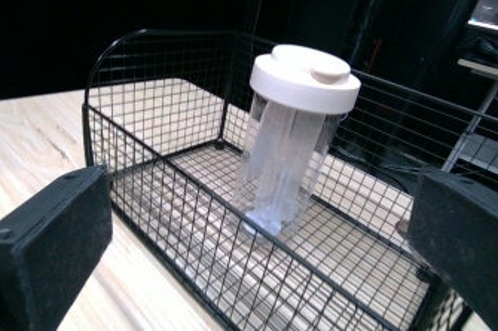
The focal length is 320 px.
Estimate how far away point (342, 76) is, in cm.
22.6
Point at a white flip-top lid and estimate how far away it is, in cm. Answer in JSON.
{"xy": [302, 77], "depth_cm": 22.6}
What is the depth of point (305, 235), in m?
0.346
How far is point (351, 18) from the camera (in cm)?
145.1
